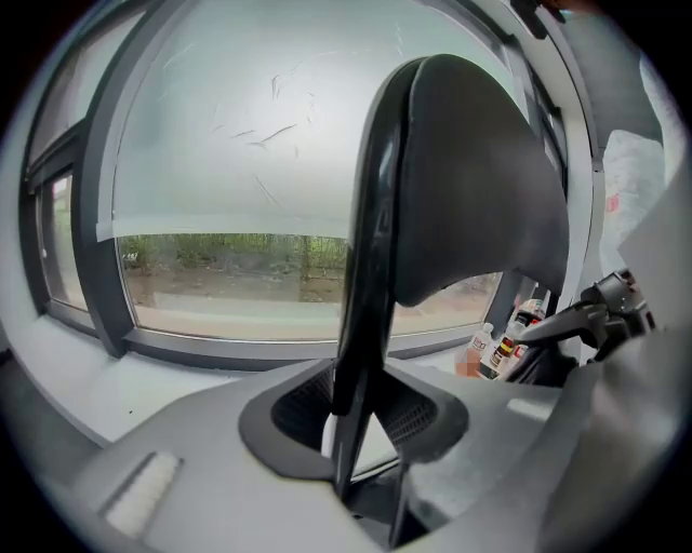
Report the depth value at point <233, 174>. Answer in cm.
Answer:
approx. 27.3cm
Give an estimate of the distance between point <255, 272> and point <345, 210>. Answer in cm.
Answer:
approx. 27.1cm
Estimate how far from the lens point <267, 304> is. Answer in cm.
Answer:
approx. 41.5cm
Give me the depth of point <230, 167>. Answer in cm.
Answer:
approx. 26.6cm
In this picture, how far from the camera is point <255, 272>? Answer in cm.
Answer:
approx. 38.0cm
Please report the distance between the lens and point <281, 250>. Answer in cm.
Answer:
approx. 37.8cm
